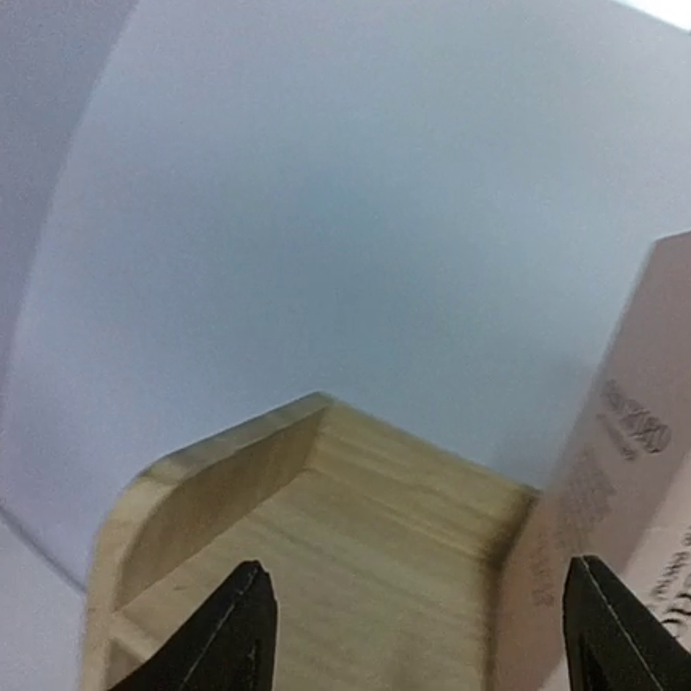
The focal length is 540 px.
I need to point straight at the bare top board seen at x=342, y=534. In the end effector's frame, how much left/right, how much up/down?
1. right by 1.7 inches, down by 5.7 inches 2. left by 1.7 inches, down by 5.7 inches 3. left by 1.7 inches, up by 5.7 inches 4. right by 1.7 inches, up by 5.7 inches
2
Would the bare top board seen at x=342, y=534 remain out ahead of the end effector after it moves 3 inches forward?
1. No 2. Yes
2
